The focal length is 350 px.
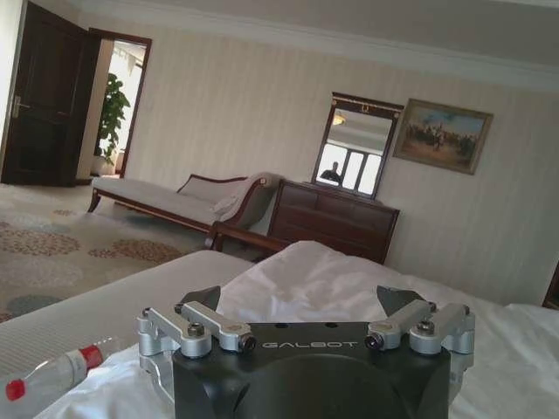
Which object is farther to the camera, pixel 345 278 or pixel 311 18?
pixel 311 18

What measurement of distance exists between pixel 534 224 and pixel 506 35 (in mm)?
1713

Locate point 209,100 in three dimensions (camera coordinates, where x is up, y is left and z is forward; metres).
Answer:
(1.298, 0.820, 3.910)

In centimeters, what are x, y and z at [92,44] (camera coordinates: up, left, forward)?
(207.8, 231.1, 416.8)

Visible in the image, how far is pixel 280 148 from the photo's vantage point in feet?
12.32

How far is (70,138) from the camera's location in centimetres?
424.2

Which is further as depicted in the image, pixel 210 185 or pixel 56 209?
pixel 210 185

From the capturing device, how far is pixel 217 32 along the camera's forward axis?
3.84 meters

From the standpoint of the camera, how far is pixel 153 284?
1241 millimetres

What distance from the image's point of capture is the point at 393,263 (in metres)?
3.55

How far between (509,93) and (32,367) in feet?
12.92

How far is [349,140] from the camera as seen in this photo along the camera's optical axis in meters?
3.56

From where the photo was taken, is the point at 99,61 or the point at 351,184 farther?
the point at 99,61

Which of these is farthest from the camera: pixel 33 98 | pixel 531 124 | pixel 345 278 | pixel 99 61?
pixel 99 61

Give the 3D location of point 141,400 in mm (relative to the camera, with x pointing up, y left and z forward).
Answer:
(-222, 166, 408)

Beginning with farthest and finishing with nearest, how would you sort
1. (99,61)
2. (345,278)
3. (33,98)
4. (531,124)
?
(99,61)
(33,98)
(531,124)
(345,278)

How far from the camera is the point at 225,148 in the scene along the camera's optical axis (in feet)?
12.79

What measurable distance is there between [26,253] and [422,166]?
3.37 metres

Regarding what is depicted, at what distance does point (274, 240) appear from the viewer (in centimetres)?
188.0

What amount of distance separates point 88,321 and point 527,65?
3.96 m

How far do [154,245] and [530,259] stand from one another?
349.5 cm

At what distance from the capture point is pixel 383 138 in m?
3.48

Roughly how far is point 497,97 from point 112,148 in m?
5.10
